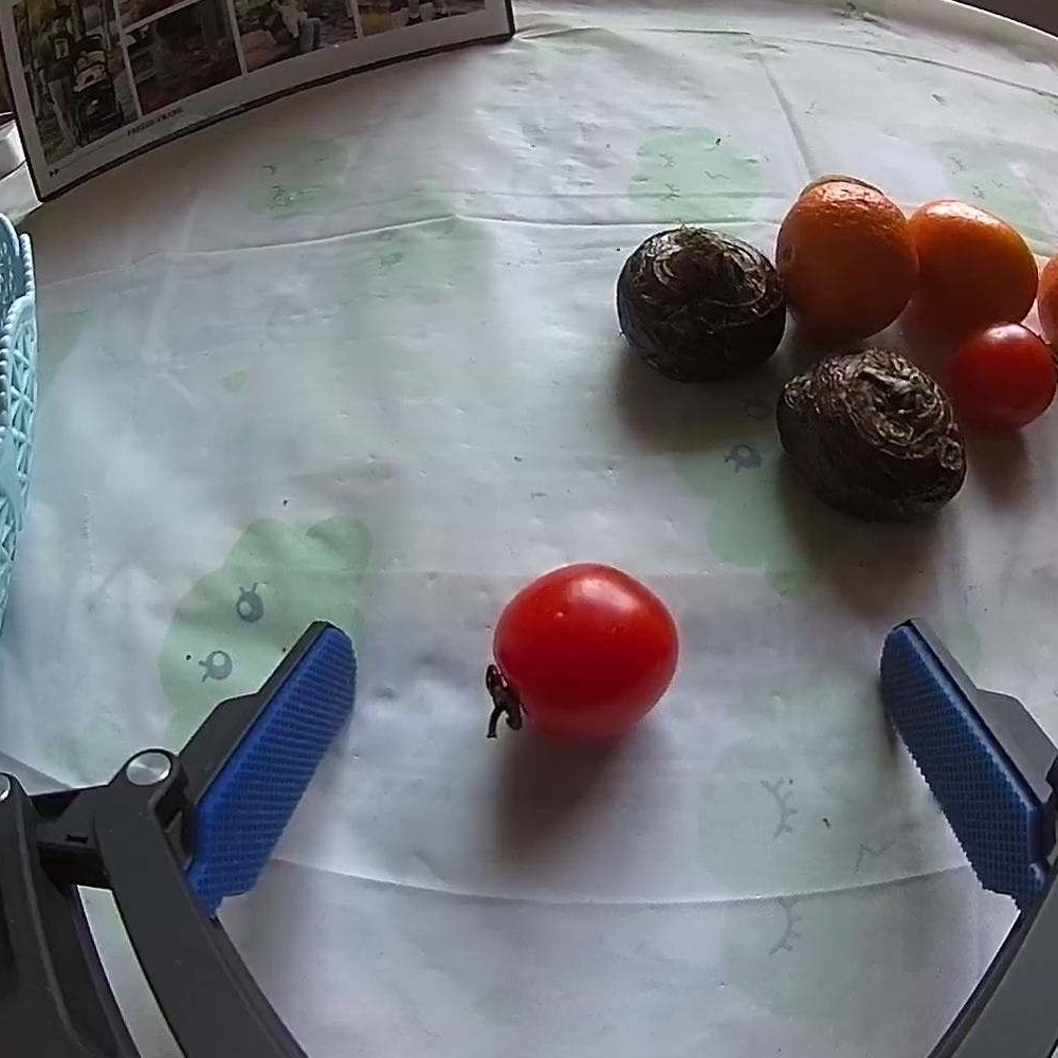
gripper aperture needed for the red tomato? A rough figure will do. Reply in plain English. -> I'd say 29 millimeters.
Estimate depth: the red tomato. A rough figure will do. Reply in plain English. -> I'd say 91 millimeters.
